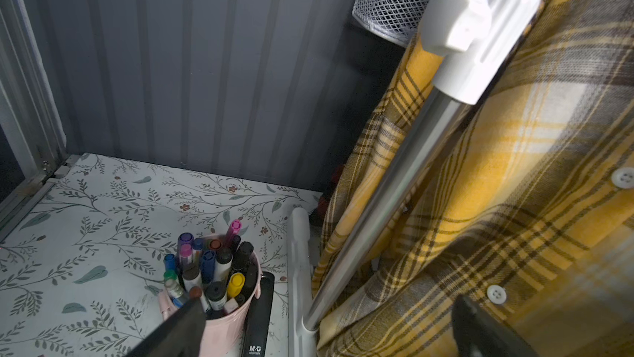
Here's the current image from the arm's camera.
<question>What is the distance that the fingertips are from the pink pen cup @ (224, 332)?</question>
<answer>233 millimetres</answer>
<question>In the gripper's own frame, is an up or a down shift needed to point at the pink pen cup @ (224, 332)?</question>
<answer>down</answer>
